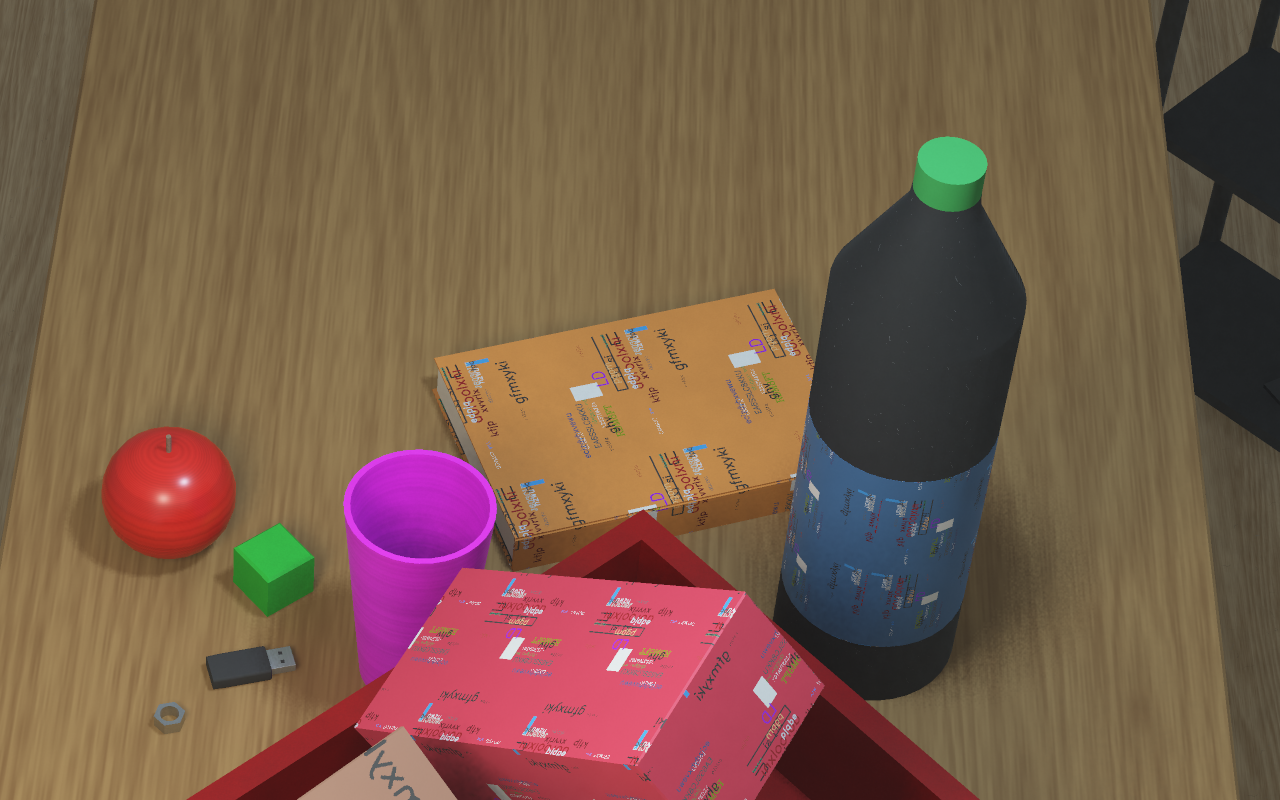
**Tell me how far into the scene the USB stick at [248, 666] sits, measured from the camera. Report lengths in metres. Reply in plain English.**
The camera is 1.84 m from the USB stick at [248, 666].

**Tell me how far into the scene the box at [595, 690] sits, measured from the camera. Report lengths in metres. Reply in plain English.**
The camera is 1.62 m from the box at [595, 690].

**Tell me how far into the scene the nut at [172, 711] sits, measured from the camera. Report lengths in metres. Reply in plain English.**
The camera is 1.83 m from the nut at [172, 711].

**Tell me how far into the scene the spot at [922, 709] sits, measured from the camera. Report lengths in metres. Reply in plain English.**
The camera is 1.87 m from the spot at [922, 709].

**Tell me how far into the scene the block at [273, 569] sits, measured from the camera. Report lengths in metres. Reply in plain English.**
The camera is 1.86 m from the block at [273, 569].

